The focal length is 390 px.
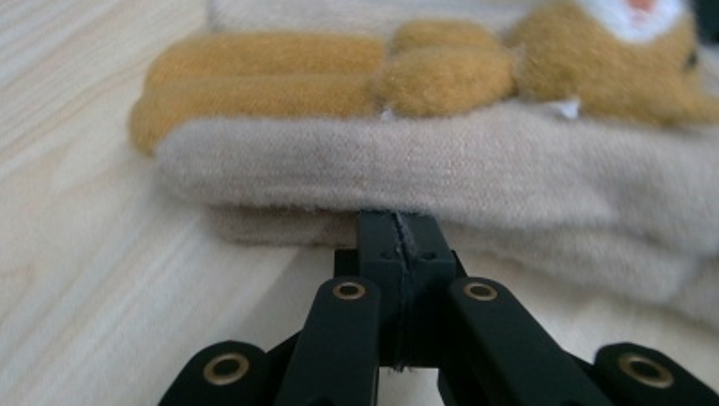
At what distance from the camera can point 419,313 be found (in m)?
0.08

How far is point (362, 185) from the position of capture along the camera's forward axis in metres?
0.09

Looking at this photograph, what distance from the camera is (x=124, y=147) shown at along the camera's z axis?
0.394 feet

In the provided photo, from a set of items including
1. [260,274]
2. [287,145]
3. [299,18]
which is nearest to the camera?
[287,145]

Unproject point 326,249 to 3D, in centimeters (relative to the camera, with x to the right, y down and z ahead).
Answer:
(-0.9, 1.2, 10.0)

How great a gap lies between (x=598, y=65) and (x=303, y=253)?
9.1 cm

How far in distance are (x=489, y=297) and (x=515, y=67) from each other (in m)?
0.06

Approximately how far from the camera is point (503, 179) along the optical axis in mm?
96

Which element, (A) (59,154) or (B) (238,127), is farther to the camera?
(A) (59,154)

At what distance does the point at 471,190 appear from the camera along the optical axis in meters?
0.09

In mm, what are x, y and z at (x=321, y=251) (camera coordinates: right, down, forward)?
(-10, 13, 101)

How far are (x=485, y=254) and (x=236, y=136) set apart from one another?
0.226 ft

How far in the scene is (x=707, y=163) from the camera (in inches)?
3.72

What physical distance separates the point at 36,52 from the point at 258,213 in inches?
4.12

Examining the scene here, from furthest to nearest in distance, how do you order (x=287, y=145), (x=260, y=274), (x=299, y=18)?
(x=299, y=18), (x=260, y=274), (x=287, y=145)

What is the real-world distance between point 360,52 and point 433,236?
2.66 inches

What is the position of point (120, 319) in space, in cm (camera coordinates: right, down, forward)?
(-6.3, 3.1, 10.2)

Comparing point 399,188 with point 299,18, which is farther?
point 299,18

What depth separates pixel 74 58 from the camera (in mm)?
130

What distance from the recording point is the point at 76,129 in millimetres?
121

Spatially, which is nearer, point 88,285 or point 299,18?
point 88,285

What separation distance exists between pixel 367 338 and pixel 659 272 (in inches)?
3.74

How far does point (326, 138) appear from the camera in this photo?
87 mm
